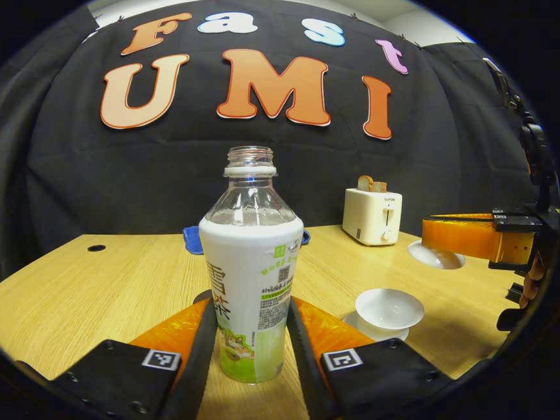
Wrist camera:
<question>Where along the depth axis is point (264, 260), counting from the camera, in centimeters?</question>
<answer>8.8 centimeters</answer>
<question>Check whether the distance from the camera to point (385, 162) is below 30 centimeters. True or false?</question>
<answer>false</answer>
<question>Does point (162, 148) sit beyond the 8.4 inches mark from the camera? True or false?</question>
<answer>true</answer>
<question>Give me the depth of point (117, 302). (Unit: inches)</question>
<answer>7.8 inches</answer>
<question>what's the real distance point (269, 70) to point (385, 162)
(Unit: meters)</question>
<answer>0.540 meters</answer>
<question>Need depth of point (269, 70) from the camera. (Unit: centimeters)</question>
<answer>48.3 centimeters</answer>
